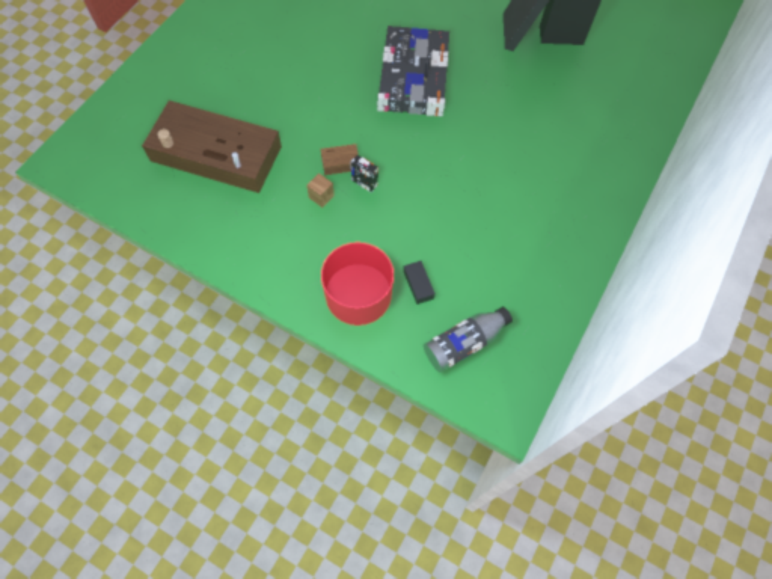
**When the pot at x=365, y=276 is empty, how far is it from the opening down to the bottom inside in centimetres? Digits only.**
7.1

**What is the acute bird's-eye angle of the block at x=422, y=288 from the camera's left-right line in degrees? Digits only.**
71

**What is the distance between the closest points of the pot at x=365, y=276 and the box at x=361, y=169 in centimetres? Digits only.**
14.3

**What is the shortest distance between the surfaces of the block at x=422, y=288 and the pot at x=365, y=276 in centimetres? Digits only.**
2.9

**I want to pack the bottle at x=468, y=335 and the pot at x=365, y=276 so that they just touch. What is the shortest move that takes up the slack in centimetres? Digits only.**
8.5

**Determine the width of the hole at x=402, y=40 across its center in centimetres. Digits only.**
4.8

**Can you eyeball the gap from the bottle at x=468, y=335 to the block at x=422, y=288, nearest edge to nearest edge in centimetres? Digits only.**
6.3

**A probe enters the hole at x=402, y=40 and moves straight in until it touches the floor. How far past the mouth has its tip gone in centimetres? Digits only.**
0.6

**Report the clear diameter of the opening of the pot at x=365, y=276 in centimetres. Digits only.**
10.8

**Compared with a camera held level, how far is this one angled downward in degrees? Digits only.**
66

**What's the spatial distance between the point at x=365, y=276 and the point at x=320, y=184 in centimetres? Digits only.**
17.8

